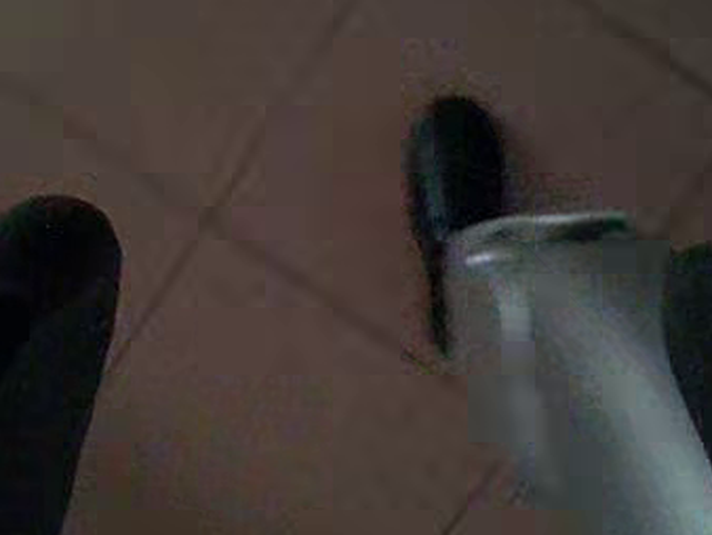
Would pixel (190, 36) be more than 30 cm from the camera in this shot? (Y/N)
Y
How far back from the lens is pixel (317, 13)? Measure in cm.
63.1 cm
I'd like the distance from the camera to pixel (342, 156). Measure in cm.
65.3 cm
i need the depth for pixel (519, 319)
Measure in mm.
274 mm
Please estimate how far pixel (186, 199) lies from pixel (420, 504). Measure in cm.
30.7 cm
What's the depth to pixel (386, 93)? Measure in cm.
63.8 cm
